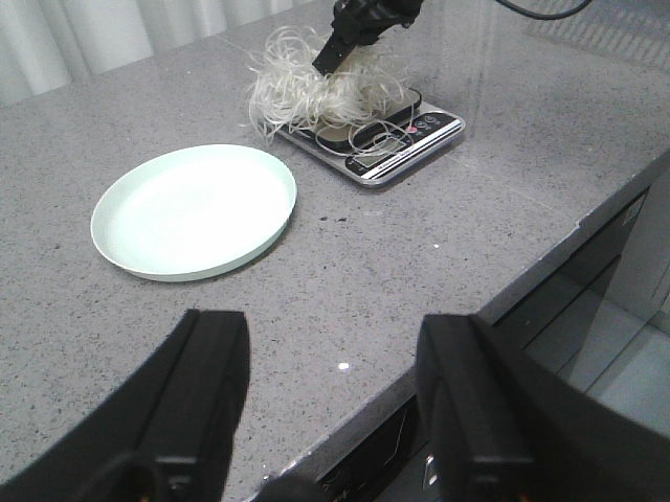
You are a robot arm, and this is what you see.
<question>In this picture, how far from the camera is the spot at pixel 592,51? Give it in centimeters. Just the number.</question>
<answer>68.4</answer>
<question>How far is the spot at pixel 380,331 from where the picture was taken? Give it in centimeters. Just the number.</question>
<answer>37.4</answer>
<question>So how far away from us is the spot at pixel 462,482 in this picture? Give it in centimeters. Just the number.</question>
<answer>8.0</answer>
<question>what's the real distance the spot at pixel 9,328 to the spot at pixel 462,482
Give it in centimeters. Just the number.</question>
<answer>42.2</answer>
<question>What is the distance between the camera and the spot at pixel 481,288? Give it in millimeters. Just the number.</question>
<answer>398</answer>
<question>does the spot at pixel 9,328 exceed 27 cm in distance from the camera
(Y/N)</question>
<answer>Y</answer>
